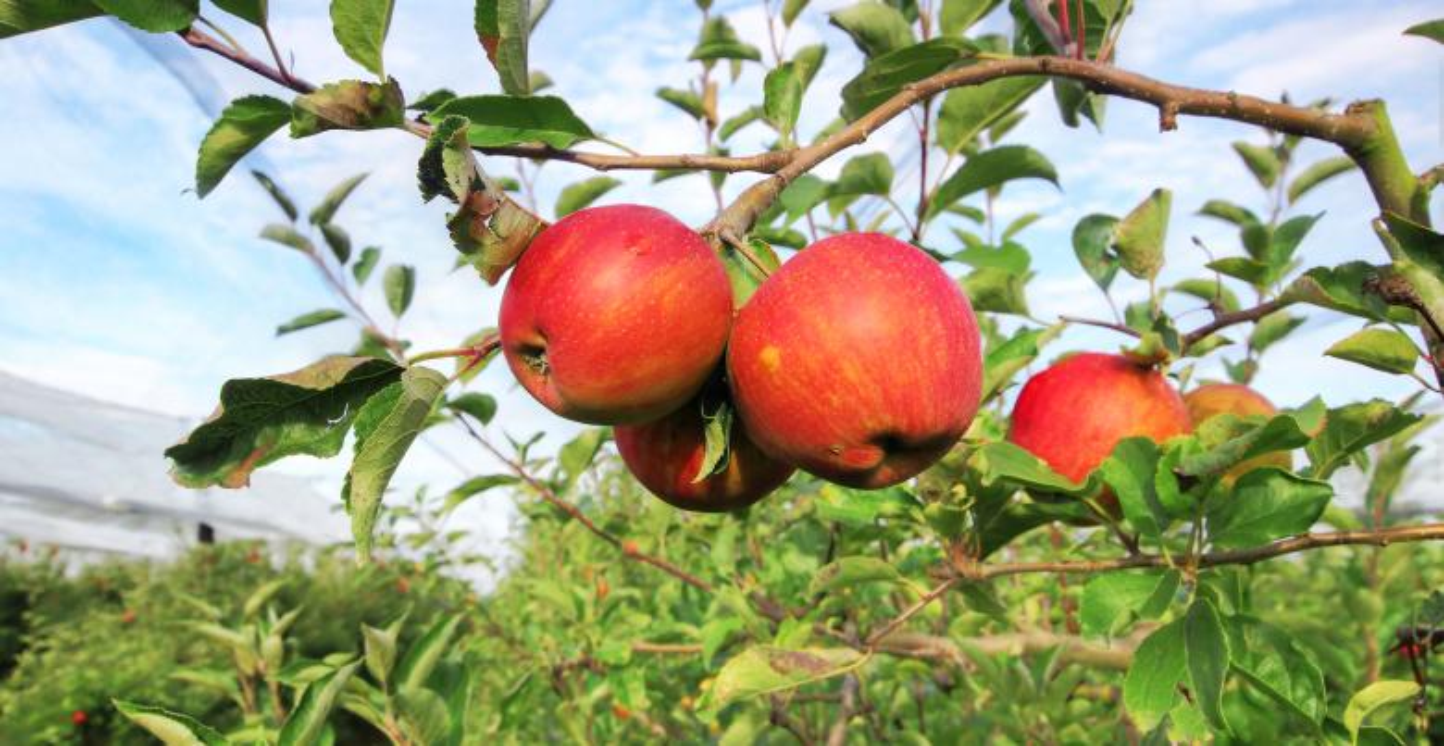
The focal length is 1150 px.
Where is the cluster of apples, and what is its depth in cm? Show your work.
Location: (774, 354)
Endpoints: (500, 317), (978, 391)
Size in the image = sqrt((978 - 500)**2 + (391 - 317)**2) = 484 px
Physical size ~ 14.8 cm
Depth = focal length * physical size / size in the image = 1150 * 14.8 / 484 = 35.2 cm
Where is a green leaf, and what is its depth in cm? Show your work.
Location: (278, 419)
Endpoints: (171, 471), (395, 365)
Size in the image = sqrt((395 - 171)**2 + (471 - 365)**2) = 248 px
Physical size ~ 7.7 cm
Depth = focal length * physical size / size in the image = 1150 * 7.7 / 248 = 35.7 cm
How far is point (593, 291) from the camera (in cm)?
34.6
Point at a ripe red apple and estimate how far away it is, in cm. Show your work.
Location: (858, 361)
Endpoints: (732, 385), (976, 337)
Size in the image = sqrt((976 - 732)**2 + (385 - 337)**2) = 249 px
Physical size ~ 7.6 cm
Depth = focal length * physical size / size in the image = 1150 * 7.6 / 249 = 35.1 cm
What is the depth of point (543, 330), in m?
0.355
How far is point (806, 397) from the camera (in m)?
0.345
